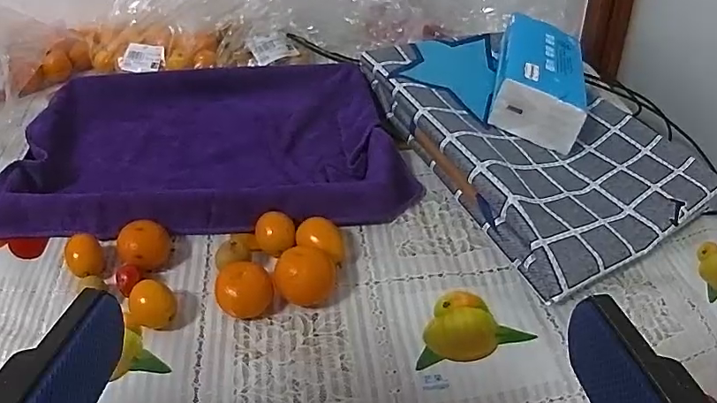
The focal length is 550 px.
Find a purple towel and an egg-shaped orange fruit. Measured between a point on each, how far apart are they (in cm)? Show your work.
Purple towel: pixel (195, 152), depth ≈ 50.4 cm
Egg-shaped orange fruit: pixel (303, 272), depth ≈ 35.6 cm
Difference in the image plane ≈ 13.8 cm
Depth difference = 50.4 - 35.6 = 14.8 cm
Straight-line distance = sqrt(difference in the image plane^2 + depth difference^2) = sqrt(13.8^2 + 14.8^2) = 20.2 cm
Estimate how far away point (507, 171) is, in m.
0.426
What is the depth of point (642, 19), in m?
0.687
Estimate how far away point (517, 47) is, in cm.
51.8
